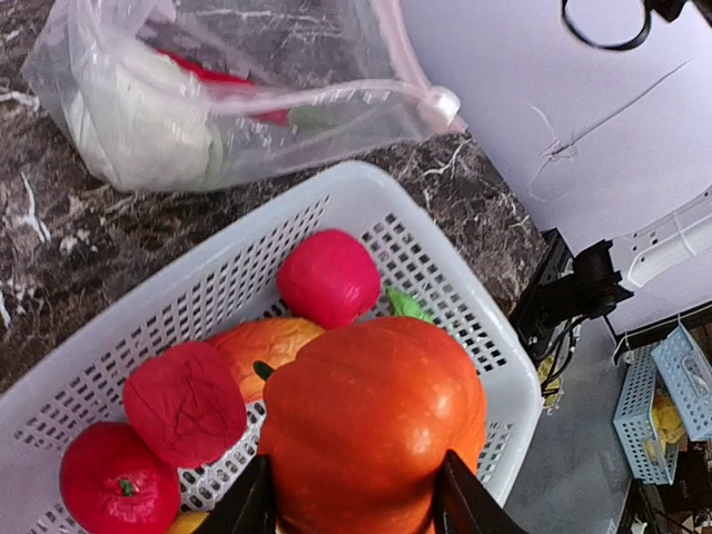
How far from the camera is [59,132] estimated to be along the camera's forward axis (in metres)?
0.259

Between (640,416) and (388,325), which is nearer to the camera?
(388,325)

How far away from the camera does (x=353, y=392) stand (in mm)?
81

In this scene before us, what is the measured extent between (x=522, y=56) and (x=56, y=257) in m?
0.713

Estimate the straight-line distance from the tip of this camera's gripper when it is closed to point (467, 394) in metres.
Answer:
0.036

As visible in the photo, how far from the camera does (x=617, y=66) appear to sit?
0.452 metres

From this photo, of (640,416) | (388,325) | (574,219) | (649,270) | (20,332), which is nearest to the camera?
(388,325)

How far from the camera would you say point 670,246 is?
325 mm

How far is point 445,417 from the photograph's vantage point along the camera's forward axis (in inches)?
3.19

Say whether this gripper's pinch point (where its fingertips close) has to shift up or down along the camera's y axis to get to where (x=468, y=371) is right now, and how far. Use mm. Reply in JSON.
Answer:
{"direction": "up", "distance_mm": 26}

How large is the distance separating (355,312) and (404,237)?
0.071 metres

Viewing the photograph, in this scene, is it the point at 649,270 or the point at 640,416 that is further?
the point at 640,416

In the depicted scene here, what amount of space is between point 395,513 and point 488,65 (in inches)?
28.02

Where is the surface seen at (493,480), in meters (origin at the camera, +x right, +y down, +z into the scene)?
(0.109, 0.157, 0.239)

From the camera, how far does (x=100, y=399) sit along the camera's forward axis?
0.181 m

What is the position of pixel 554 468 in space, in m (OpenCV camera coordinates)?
(0.289, 0.278, 0.426)

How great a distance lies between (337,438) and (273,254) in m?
0.199

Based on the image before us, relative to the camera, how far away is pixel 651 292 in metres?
0.581

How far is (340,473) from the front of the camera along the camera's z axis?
7.4 centimetres

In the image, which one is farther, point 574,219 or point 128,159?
point 574,219

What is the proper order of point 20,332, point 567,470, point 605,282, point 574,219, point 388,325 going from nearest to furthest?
point 388,325
point 20,332
point 605,282
point 567,470
point 574,219

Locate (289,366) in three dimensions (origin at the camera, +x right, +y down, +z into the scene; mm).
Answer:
(-14, 25, 94)

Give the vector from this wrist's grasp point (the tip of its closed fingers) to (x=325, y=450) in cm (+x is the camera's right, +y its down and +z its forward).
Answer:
(-0.7, -1.4, -1.5)

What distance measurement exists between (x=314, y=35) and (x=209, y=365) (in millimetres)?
509

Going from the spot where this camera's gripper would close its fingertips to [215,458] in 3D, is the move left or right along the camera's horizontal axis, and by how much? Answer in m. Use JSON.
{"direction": "left", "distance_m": 0.072}

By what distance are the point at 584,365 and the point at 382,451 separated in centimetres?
63.5

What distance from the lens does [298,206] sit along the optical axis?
23.8cm
